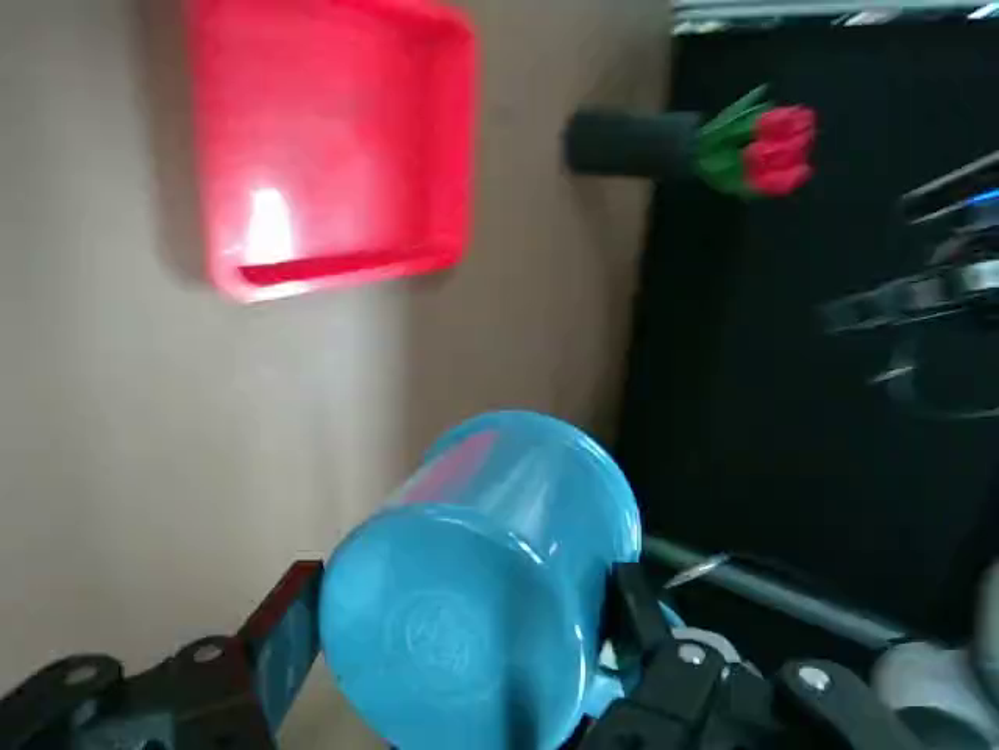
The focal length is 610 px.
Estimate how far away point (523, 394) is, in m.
1.013
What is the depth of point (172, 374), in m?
0.485
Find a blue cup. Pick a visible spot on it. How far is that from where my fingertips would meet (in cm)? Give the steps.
Where the fingertips would meet: pixel (470, 580), depth ≈ 15.6 cm
Blue cup: pixel (462, 600), depth ≈ 12.7 cm
Ahead = object depth − fingertip depth = 12.7 − 15.6 = -2.9 cm
Right of the fingertips ≈ 0.0 cm
Down from the fingertips ≈ -0.5 cm
Total distance = √(ahead² + right² + down²) = √((-2.9)² + 0.0² + (-0.5)²) = 2.9 cm
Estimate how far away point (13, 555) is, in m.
0.418
